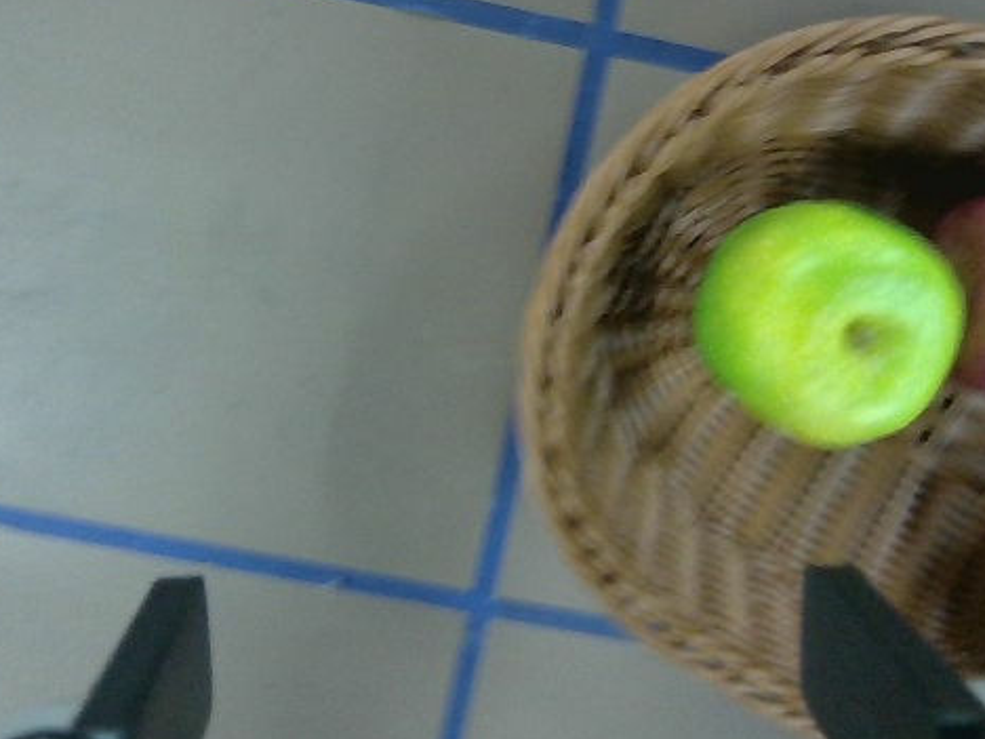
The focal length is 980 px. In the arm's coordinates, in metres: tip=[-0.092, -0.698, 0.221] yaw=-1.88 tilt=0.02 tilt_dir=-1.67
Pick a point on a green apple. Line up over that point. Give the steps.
Green apple: pixel (832, 310)
Spot straight below the gripper: (445, 327)
Error right in the picture ≈ 0.116 m
Error up in the picture ≈ 0.019 m
Picture right, in the arm's axes = (cos(yaw), sin(yaw)) = (cos(-1.88), sin(-1.88)) = (-0.304, -0.953)
Picture up, in the arm's axes = (-sin(yaw), cos(yaw)) = (0.953, -0.304)
Move = error right × picture right + error up × picture up = 0.116 × (-0.304, -0.953) + 0.019 × (0.953, -0.304) = (-0.017, -0.116) m
Goal = tip + move = (-0.092, -0.698) + (-0.017, -0.116) = (-0.109, -0.814) m
Distance to move = √((-0.017)² + (-0.116)²) = 0.117 m
Lined up before the move (within 0.02 m)? 0.117 ≥ 0.02, so no
